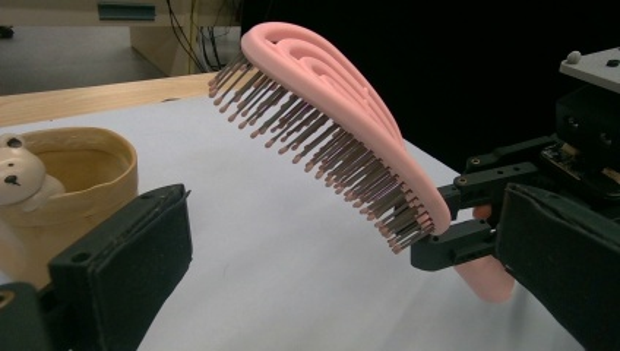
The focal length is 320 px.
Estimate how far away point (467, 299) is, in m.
0.289
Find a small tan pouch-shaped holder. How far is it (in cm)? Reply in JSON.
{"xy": [89, 157], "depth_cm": 22.2}
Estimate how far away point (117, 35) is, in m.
1.931
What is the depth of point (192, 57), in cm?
156.9
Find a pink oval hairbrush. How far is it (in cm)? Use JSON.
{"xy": [377, 183], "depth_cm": 11.9}
